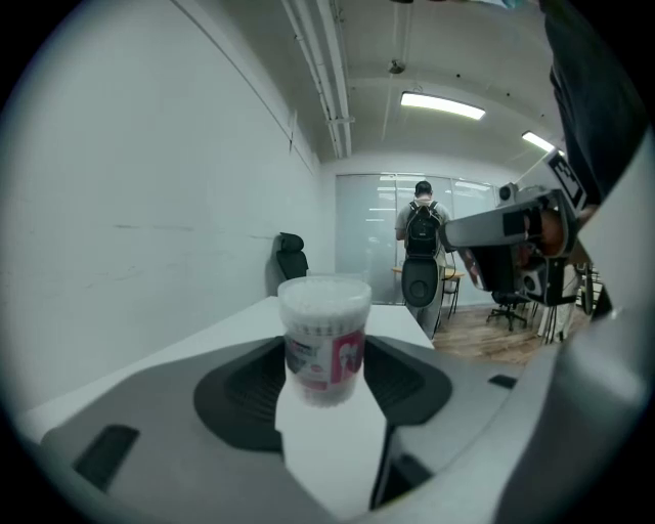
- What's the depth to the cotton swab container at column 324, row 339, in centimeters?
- 7.0 centimeters from the camera.
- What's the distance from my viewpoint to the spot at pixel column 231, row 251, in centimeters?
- Looks like 77.4 centimeters.
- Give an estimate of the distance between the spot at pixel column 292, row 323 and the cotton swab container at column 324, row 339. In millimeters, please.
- I'd say 18 millimeters.
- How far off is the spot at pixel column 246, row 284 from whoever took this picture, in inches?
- About 35.2 inches.
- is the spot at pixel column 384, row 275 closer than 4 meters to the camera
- yes
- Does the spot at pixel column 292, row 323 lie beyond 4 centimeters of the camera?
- yes
